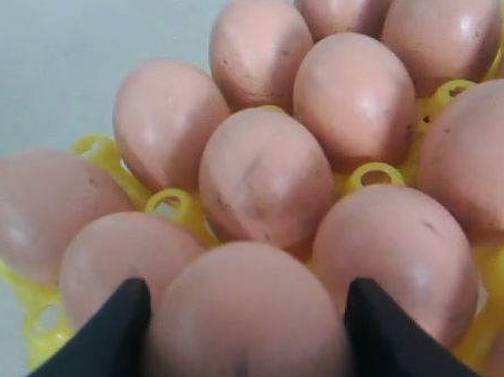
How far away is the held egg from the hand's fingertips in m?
0.038
